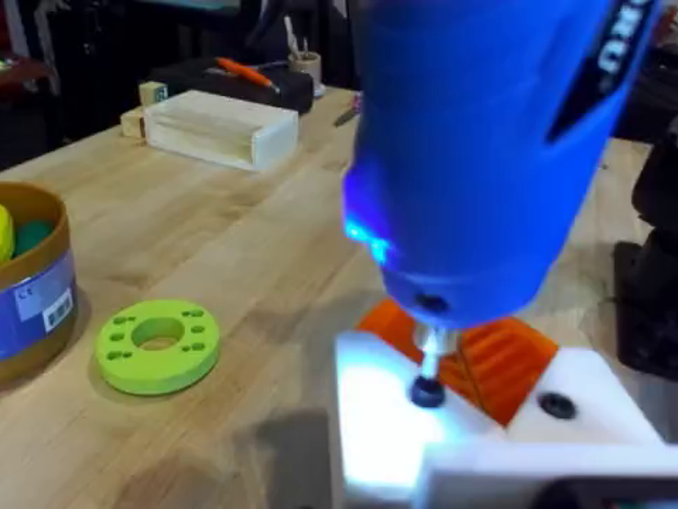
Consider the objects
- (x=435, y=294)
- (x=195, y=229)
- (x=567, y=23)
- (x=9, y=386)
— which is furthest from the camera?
(x=195, y=229)

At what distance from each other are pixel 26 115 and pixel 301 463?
3644mm

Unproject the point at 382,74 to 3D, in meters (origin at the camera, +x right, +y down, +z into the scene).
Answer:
(0.007, -0.028, 0.081)

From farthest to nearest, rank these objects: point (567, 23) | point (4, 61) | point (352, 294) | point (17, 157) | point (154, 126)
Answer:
point (17, 157) > point (4, 61) > point (154, 126) > point (352, 294) > point (567, 23)

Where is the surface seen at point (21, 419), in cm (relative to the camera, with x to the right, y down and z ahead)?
(-20.7, 10.8, 32.5)

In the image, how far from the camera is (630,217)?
639mm

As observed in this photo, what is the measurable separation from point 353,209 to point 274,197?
527 mm

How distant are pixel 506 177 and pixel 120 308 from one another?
0.403 meters

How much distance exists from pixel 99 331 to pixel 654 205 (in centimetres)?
44.5

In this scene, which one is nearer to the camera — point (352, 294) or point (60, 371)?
point (60, 371)

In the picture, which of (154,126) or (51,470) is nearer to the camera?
(51,470)

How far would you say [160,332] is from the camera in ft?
1.287

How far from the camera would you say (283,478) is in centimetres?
30.7

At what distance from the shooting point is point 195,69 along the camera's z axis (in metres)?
0.848

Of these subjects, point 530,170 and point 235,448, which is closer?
point 530,170

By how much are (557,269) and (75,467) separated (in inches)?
17.91

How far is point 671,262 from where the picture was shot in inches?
16.77

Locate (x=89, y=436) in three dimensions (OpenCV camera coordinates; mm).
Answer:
(-159, 116, 318)

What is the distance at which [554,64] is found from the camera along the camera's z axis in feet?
0.241

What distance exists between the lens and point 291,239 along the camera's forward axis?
537mm

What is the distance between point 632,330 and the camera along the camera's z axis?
1.442 feet

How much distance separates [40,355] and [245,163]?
384 millimetres

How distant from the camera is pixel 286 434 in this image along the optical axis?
1.094 ft
